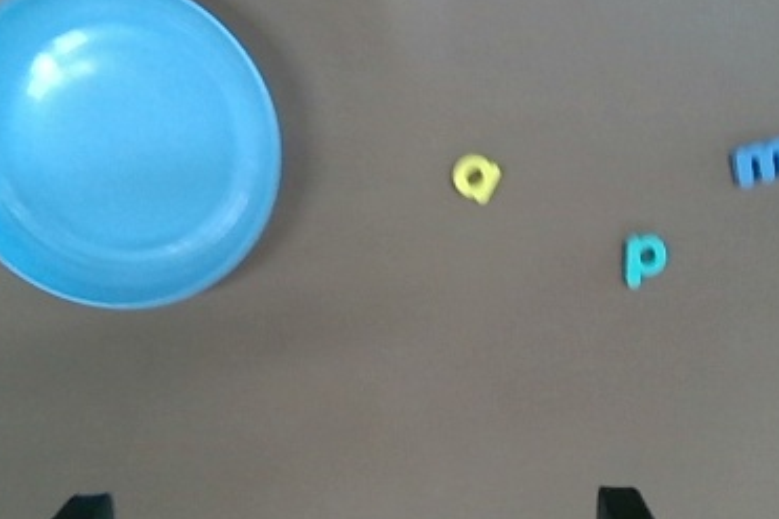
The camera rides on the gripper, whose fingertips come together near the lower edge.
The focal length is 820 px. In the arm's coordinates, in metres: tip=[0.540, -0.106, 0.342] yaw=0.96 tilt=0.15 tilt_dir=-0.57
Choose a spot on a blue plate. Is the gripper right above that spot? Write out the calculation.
Blue plate: at (108, 127)
Spot straight below the gripper: (390, 163)
Offset right in the picture ≈ -0.169 m
Offset up in the picture ≈ 0.027 m
Picture right, in the arm's axes = (cos(yaw), sin(yaw)) = (cos(0.96), sin(0.96)) = (0.574, 0.819)
Picture up, in the arm's axes = (-sin(yaw), cos(yaw)) = (-0.819, 0.574)
Move = offset right * picture right + offset up * picture up = -0.169 * (0.574, 0.819) + 0.027 * (-0.819, 0.574) = (-0.119, -0.123) m
Target = tip + move = (0.540, -0.106) + (-0.119, -0.123) = (0.421, -0.229) m
Distance to move = sqrt((-0.119)^2 + (-0.123)^2) = 0.171 m
Lined up (within 0.02 m)? 0.171 >= 0.02, so no
